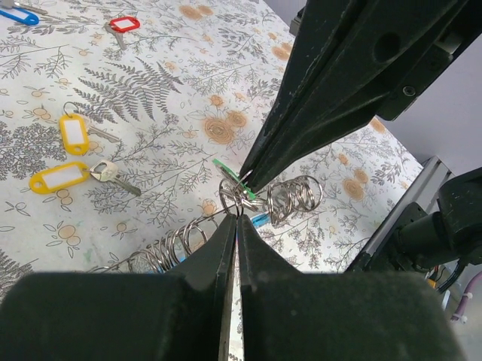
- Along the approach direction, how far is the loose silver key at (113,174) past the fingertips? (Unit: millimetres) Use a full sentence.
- The approach-axis offset between the TCP and the loose silver key at (113,174) is 110 mm.
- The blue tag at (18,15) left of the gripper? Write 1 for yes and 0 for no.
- 1
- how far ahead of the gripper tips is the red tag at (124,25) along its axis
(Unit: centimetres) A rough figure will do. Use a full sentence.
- Depth-wise, along the approach, the red tag at (124,25) lies in front of the fingers by 35 cm.
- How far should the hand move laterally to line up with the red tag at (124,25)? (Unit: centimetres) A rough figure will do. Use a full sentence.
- Relative to the jaws, the side-to-side position of the red tag at (124,25) is 16 cm to the left.
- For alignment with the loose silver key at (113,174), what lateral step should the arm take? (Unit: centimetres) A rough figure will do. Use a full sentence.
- The side-to-side move that centers the gripper on the loose silver key at (113,174) is 12 cm to the left.
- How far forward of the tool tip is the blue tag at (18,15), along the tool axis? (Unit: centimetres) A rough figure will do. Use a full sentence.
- For the fingertips to be even with the blue tag at (18,15), the arm must advance 29 cm.
